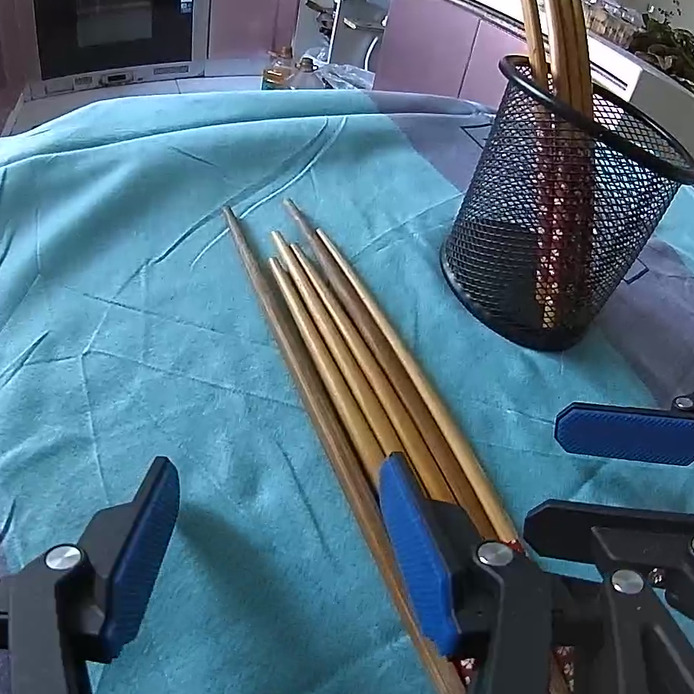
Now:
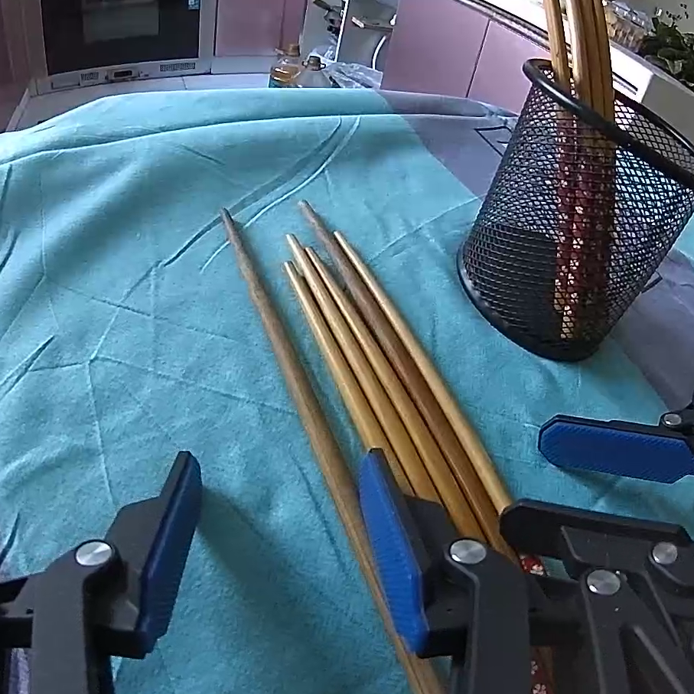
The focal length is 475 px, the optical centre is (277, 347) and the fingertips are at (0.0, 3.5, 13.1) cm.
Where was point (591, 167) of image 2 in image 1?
[568, 159]
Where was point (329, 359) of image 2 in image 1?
[312, 349]
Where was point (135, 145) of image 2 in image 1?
[127, 148]
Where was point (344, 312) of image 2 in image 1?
[327, 304]
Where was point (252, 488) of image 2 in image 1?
[239, 472]
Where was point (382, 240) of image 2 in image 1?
[367, 235]
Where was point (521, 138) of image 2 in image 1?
[501, 133]
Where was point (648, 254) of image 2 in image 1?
[626, 242]
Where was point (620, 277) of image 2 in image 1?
[599, 266]
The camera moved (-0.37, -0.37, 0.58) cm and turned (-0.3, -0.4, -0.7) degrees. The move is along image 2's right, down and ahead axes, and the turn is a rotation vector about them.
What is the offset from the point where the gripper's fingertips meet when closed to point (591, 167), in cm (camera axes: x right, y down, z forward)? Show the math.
In image 1: (568, 159)
Lens distortion: too large to triangulate
Depth by eye: about 11.6 cm
Right of the camera: about 9.8 cm
Down from the camera: about -5.6 cm
From the fingertips = (right, down, depth) - fingertips = (9.8, -5.6, 11.6) - (0.0, 3.5, 13.1) = (9.8, -9.1, -1.5) cm
Would closing now pinch that exact spot? no
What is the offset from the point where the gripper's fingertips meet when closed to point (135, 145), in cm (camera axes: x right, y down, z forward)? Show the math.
In image 1: (127, 148)
Lens distortion: too large to triangulate
Depth by eye: about 20.6 cm
Right of the camera: about -6.8 cm
Down from the camera: about -9.7 cm
From the fingertips = (right, down, depth) - fingertips = (-6.8, -9.7, 20.6) - (0.0, 3.5, 13.1) = (-6.8, -13.2, 7.5) cm
Would closing now pinch that exact spot? no
